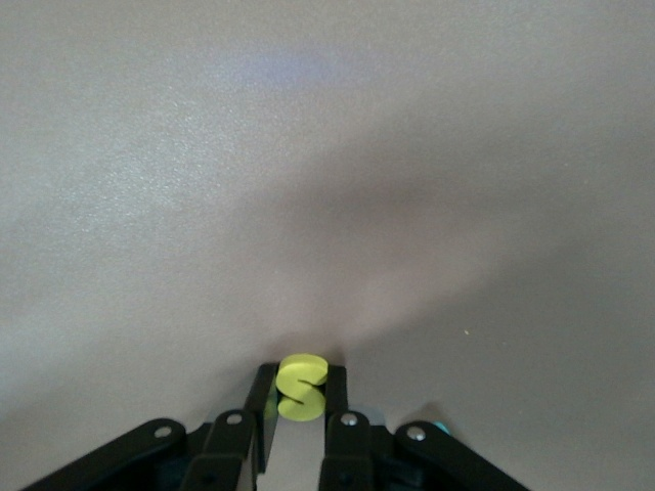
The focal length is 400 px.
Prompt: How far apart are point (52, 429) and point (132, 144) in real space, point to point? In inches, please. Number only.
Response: 4.9

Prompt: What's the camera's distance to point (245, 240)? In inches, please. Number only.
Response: 5.9

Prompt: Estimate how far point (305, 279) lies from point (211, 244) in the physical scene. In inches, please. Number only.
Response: 1.5

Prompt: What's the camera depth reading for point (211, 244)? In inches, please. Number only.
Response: 5.9

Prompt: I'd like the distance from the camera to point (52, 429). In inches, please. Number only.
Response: 6.5

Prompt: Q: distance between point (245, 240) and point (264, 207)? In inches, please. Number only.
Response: 0.6

